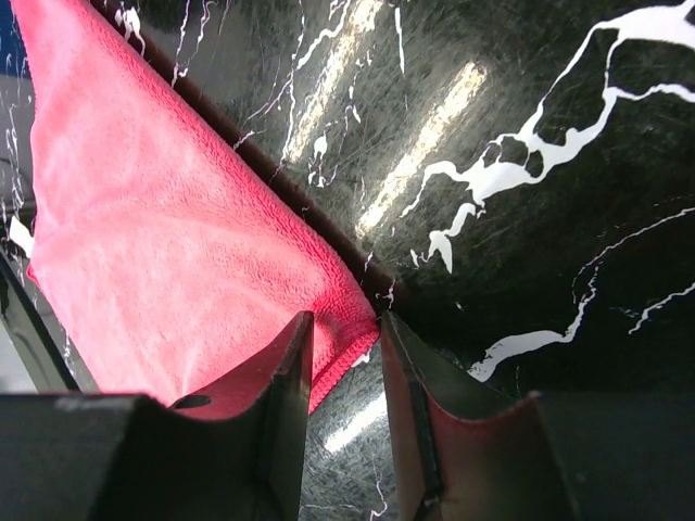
If you compare the small white loop tag at (20, 236) and the towel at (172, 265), the one nearest the gripper jaws is the towel.
